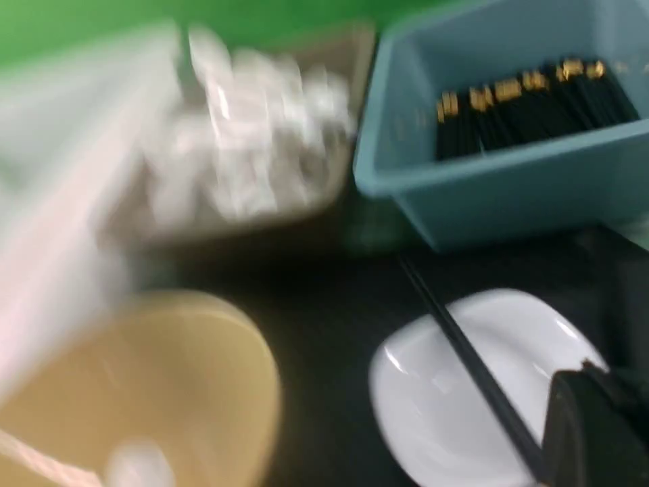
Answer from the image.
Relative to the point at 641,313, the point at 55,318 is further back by sixteen centimetres.
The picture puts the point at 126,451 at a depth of forty-three centimetres.
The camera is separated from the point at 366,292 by forty-six centimetres.
